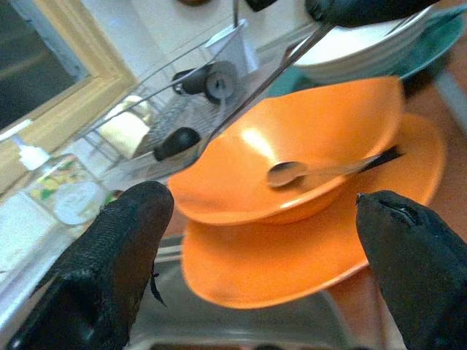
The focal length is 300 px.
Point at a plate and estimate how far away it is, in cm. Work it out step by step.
Location: (250, 265)
Edges: (190, 288), (444, 162)
Size in the image = √((444 − 190)² + (288 − 162)²) = 284 px
Real size ≈ 18.5 cm
Depth = focal length × real size ÷ size in the image = 300 × 18.5 ÷ 284 = 19.5 cm
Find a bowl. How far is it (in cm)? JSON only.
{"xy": [249, 149], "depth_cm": 30.9}
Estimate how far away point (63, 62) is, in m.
0.62
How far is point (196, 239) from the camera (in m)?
0.25
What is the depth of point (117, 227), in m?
0.07
